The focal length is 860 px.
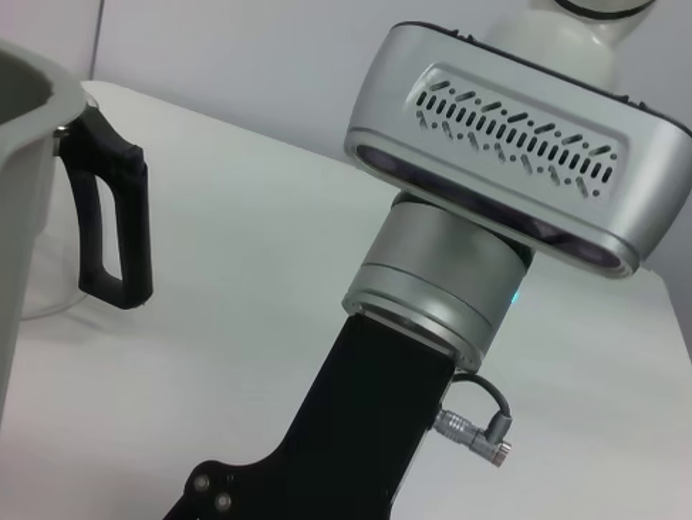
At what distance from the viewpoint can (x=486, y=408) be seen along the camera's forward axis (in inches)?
21.13

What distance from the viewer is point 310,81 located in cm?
84.4

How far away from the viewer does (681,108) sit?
785 mm

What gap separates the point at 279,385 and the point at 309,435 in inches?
8.04

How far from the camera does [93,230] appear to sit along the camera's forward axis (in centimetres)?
47.2

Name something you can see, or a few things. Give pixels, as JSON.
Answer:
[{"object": "pitcher handle", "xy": [112, 226]}]

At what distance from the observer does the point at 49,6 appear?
748mm

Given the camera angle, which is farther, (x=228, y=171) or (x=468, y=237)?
(x=228, y=171)

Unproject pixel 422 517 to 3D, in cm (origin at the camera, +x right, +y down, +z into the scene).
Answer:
(3.8, 12.8, 43.2)

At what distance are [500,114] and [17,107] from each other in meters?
0.154

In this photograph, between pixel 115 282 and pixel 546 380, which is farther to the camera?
pixel 546 380

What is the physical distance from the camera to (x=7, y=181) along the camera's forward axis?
0.746 feet

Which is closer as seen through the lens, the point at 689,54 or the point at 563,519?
the point at 563,519

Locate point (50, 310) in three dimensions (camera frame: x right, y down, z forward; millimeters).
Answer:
(-169, 29, 493)

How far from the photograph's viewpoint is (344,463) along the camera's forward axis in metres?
0.289

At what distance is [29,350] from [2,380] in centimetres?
18.7

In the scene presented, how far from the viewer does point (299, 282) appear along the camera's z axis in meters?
0.611

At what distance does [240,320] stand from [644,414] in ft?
0.902
